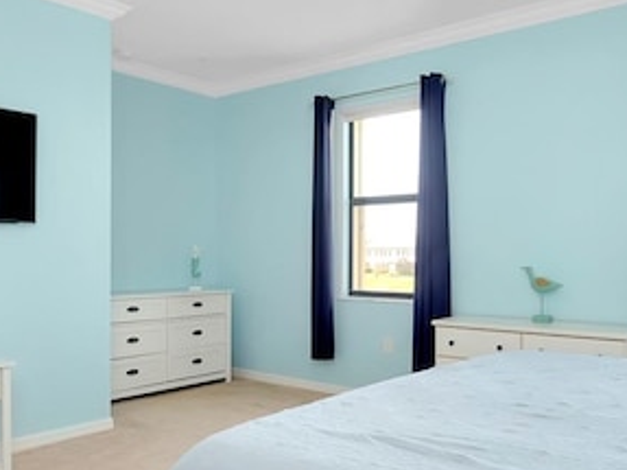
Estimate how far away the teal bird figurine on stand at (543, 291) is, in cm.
384.2
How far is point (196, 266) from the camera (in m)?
5.605
